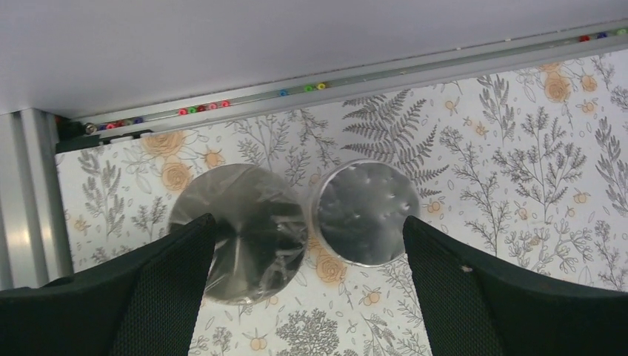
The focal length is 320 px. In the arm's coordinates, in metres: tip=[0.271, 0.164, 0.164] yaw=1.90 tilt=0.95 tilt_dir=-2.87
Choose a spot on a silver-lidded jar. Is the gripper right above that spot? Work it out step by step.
Silver-lidded jar: pixel (363, 199)
Spot straight below the gripper: (309, 220)
Error right in the picture: about 0.028 m
Error up in the picture: about 0.011 m
Picture right, in the arm's axes = (cos(yaw), sin(yaw)) = (cos(1.90), sin(1.90)) = (-0.323, 0.946)
Picture up, in the arm's axes = (-sin(yaw), cos(yaw)) = (-0.946, -0.323)
Move = error right * picture right + error up * picture up = 0.028 * (-0.323, 0.946) + 0.011 * (-0.946, -0.323) = (-0.019, 0.023) m
Target = tip + move = (0.271, 0.164) + (-0.019, 0.023) = (0.252, 0.187) m
Length of the move = sqrt((-0.019)^2 + 0.023^2) = 0.030 m
Lined up (within 0.02 m)? 0.030 >= 0.02, so no
